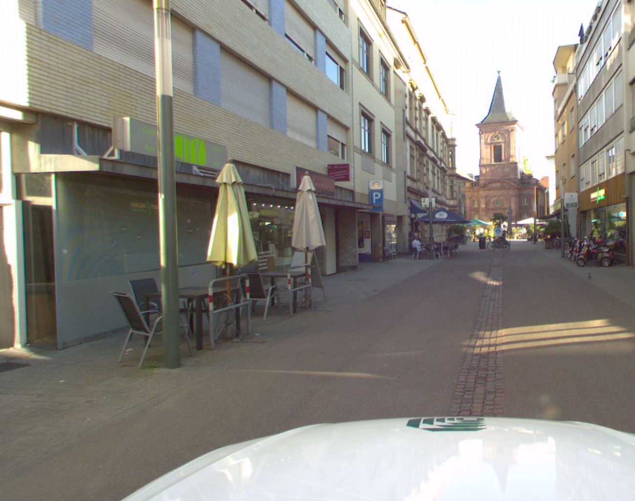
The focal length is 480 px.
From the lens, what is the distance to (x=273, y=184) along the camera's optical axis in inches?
543

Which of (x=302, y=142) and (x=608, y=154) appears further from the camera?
(x=608, y=154)

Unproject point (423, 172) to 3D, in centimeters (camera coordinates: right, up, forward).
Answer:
(874, 627, 3784)

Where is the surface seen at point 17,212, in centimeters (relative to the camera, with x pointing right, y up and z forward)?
(-390, 53, 776)

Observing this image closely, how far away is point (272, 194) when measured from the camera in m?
11.9

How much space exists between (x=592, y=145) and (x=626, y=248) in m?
9.10

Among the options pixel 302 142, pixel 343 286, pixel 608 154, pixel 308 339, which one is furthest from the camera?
pixel 608 154

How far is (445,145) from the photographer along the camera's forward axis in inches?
2050

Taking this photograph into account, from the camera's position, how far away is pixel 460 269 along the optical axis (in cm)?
1895

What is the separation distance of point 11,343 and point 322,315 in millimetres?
4460

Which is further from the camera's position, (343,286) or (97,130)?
(343,286)

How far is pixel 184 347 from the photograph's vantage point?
668cm

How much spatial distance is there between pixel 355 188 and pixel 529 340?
15057 mm

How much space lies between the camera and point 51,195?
7610 mm

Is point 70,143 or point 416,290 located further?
point 416,290

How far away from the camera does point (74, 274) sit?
26.2ft

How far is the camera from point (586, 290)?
1096cm

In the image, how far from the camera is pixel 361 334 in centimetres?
750

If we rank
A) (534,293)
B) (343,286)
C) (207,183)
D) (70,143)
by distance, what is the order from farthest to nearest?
(343,286) → (534,293) → (207,183) → (70,143)

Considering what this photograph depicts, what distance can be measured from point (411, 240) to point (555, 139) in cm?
1991

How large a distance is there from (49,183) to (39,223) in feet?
1.87

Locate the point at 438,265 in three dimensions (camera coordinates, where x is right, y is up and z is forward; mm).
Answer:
(5578, -707, 21119)

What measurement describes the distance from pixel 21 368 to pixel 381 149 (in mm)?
20749
